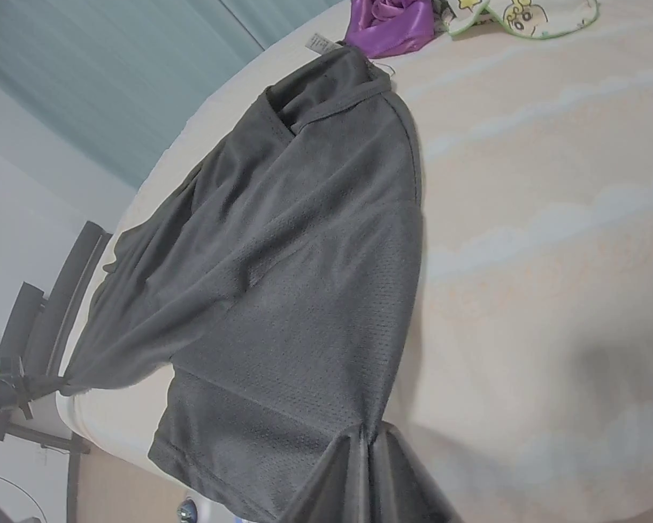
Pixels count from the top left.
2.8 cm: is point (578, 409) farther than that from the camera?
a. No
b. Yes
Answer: b
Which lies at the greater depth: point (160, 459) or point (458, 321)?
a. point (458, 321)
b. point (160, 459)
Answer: b
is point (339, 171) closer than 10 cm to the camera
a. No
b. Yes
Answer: a
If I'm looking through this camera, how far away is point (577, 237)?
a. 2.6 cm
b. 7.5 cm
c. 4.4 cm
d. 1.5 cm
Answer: b
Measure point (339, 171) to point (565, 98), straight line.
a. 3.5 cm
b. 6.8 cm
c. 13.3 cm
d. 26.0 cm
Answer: c
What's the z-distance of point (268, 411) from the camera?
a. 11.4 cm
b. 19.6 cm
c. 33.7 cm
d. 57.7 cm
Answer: a
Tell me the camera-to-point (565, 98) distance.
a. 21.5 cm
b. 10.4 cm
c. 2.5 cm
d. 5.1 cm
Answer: b
